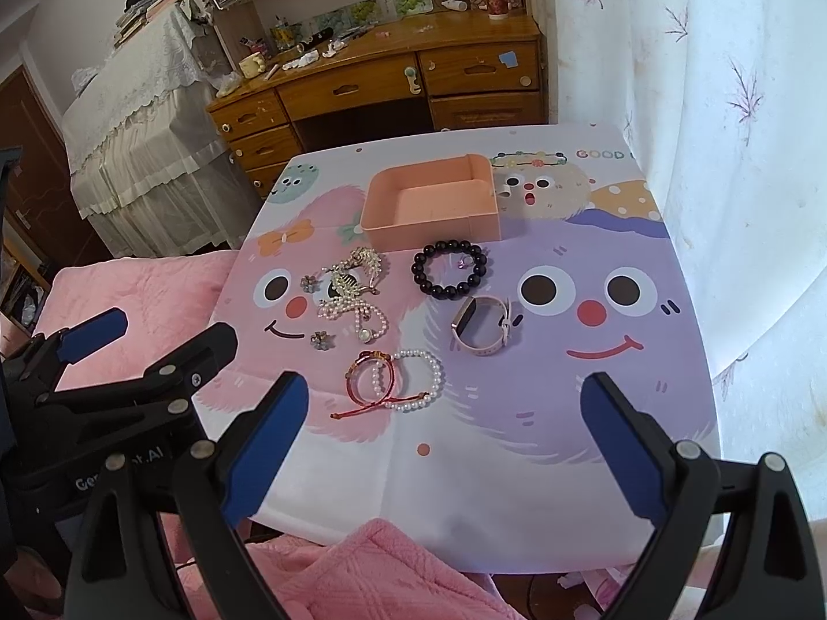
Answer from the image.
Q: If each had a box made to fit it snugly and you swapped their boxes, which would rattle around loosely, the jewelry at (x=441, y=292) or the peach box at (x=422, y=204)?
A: The jewelry.
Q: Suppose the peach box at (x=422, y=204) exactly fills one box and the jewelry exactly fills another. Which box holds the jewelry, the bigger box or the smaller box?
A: The smaller box.
